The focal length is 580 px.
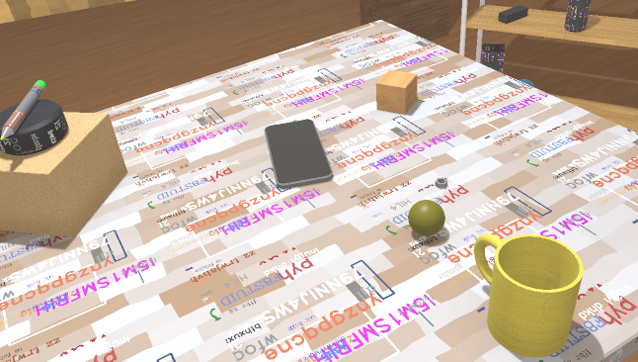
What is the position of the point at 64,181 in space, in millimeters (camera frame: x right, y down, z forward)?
(-301, 1, 672)

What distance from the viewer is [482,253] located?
1.855ft

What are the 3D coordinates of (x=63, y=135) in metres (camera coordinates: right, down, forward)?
(-0.316, -0.056, 0.700)

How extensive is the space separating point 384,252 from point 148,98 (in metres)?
0.556

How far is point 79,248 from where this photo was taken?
2.239 ft

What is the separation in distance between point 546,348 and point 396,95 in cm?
44.5

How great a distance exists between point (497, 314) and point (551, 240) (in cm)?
7.9

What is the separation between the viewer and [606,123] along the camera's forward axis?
2.644ft

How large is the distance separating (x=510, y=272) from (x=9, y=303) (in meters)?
0.520

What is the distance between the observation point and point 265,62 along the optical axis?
41.99 inches

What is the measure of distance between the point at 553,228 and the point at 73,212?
555 millimetres

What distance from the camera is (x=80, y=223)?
70.7 centimetres

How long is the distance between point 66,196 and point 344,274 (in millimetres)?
342

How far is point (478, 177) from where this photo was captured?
28.80 inches

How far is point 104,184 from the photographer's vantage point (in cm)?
75.1

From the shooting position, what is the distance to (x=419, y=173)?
74.8cm

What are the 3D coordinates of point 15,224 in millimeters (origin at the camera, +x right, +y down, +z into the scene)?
(-380, 54, 709)

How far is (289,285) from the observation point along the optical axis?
0.609 m
